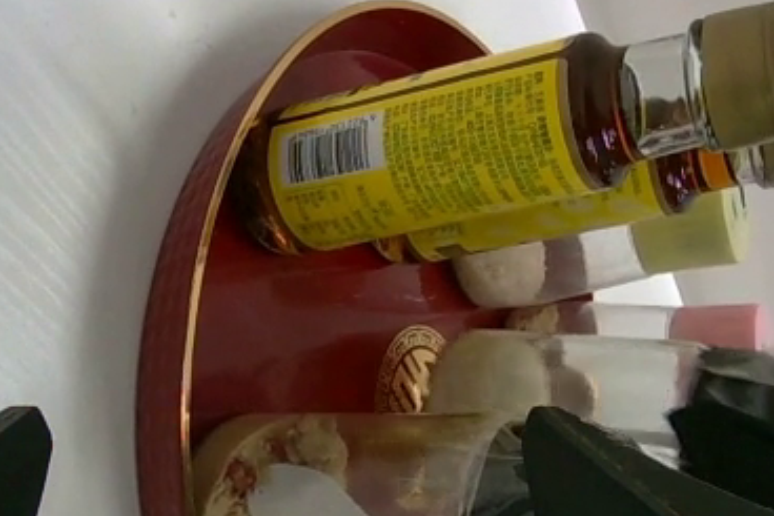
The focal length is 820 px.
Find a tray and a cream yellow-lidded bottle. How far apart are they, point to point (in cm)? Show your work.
Tray: pixel (255, 331), depth ~ 24.9 cm
Cream yellow-lidded bottle: pixel (545, 123), depth ~ 18.4 cm
Gap in the image plane ~ 8.4 cm
Depth gap = 24.9 - 18.4 = 6.5 cm
Total distance = sqrt(gap in the image plane**2 + depth gap**2) = sqrt(8.4**2 + 6.5**2) = 10.6 cm
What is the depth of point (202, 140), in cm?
24.0
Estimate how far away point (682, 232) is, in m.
0.294
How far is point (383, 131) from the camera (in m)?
0.207
